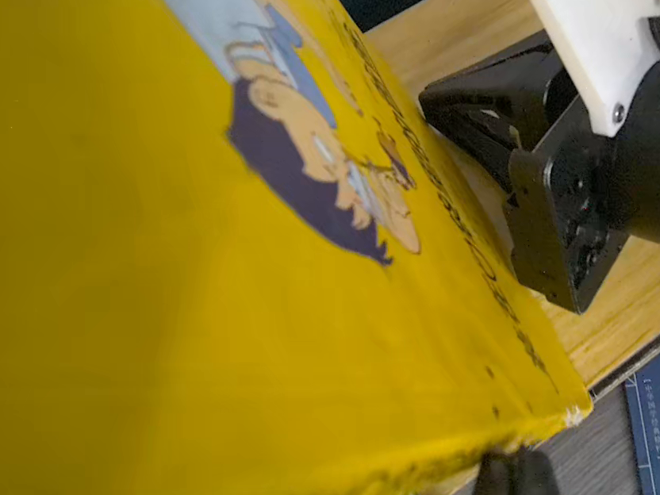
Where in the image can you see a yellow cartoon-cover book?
[59,222]

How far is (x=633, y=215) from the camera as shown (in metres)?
0.15

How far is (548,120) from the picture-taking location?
16.1cm

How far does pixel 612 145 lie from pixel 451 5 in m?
0.16

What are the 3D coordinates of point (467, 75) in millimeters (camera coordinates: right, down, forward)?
(54, -65, 204)

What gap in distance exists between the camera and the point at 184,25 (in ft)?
0.28

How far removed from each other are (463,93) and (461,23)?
8.7cm

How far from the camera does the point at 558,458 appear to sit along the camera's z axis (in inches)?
14.18

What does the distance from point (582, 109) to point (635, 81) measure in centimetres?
1.9

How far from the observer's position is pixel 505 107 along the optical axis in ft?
0.59

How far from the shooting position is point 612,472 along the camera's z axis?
34.4cm

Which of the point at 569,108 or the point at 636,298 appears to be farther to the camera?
the point at 636,298

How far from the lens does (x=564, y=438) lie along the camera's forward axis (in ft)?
1.19

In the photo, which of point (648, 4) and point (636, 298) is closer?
point (648, 4)

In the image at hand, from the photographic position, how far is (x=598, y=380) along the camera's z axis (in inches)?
7.34

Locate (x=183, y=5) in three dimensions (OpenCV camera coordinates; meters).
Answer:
(-0.021, -0.034, 0.088)

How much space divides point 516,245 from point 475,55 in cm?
12.4

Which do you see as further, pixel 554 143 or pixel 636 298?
pixel 636 298
